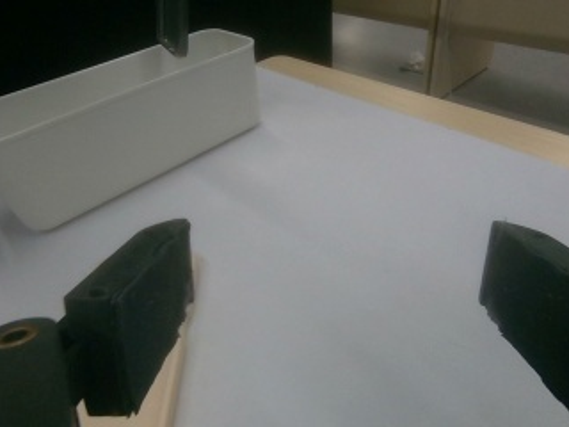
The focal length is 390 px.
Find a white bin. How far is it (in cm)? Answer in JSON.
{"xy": [105, 134], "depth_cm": 33.5}
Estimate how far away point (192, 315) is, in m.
0.27
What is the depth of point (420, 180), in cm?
35.5
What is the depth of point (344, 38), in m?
2.71
